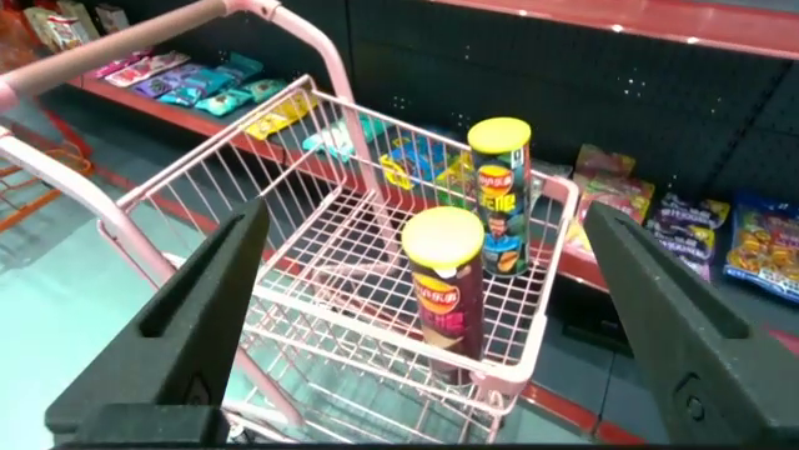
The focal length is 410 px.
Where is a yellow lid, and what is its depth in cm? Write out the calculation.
Pixel: (442, 231)
Opposite edges: (401, 238), (483, 238)
Size in the image = 483 − 401 = 82 px
True size ≈ 6.7 cm
Distance from the camera = focal length × true size ÷ size in the image = 410 × 6.7 ÷ 82 = 33.5 cm
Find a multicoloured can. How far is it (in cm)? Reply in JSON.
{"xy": [501, 135], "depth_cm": 45.6}
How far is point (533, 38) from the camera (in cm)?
82.7
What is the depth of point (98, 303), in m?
1.339
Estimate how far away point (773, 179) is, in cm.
76.1
